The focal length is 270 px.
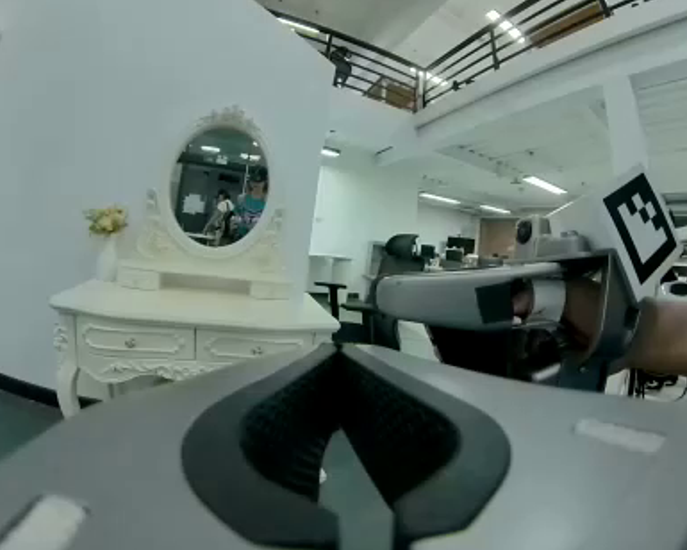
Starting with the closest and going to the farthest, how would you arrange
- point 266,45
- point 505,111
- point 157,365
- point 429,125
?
1. point 157,365
2. point 266,45
3. point 505,111
4. point 429,125

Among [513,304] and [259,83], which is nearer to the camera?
[513,304]

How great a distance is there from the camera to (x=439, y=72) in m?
2.90

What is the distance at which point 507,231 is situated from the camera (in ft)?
16.30

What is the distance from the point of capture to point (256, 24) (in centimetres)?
94.3

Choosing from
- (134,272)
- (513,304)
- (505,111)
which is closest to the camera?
(513,304)

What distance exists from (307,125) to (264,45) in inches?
18.94

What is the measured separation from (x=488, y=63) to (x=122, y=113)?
3.52m

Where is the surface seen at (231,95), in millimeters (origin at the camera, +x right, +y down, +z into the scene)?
(-521, -802, 990)

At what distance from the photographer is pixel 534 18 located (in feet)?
5.12

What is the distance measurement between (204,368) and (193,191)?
73.9 centimetres

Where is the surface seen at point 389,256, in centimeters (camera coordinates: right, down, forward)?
(33.7, -13.1, 193.4)

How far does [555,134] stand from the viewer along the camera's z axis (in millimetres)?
2517

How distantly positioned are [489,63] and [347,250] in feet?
11.10

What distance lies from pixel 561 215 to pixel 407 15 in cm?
514.9

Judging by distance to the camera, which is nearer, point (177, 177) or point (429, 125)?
point (177, 177)

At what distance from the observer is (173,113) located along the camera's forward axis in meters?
0.91

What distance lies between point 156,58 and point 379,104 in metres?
2.76

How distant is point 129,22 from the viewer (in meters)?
0.69

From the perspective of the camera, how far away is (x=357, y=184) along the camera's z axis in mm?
4357

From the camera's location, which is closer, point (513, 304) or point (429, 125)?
point (513, 304)

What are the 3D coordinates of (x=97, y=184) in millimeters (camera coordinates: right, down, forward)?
(-1050, -333, 849)

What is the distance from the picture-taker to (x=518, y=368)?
160mm
